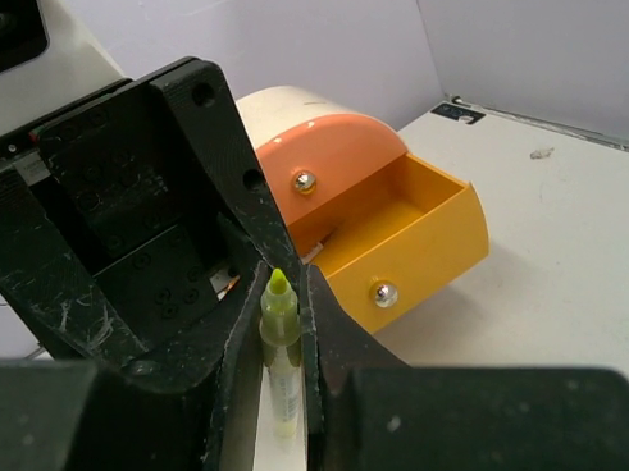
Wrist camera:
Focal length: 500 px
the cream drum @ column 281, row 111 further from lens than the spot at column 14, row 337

no

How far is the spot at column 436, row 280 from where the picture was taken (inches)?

17.3 in.

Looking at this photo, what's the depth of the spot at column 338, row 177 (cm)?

The camera is 47.4 cm from the spot at column 338, row 177.

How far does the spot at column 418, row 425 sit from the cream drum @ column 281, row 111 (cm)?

approx 47.9 cm

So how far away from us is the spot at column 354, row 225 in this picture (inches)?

Depth: 21.7 in.

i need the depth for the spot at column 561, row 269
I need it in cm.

The depth is 53.5 cm.

